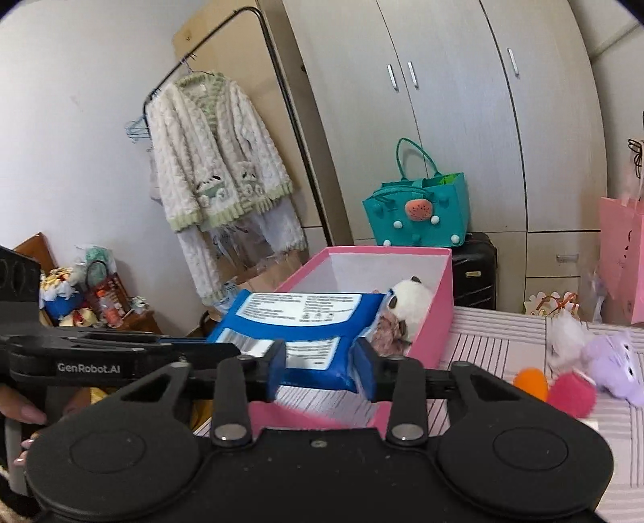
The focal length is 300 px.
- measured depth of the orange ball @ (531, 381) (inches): 9.4
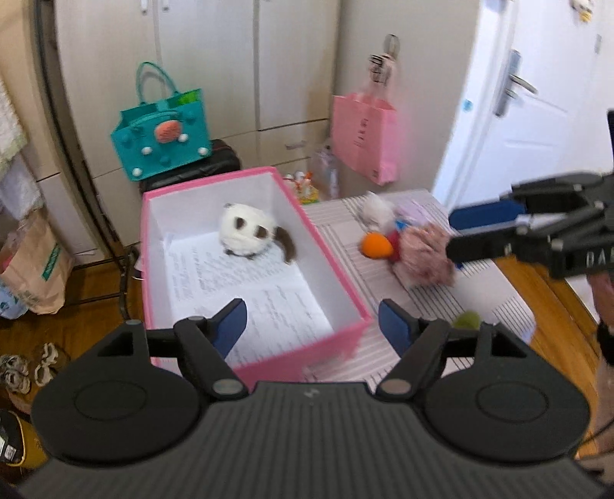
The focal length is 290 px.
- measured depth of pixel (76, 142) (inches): 30.2
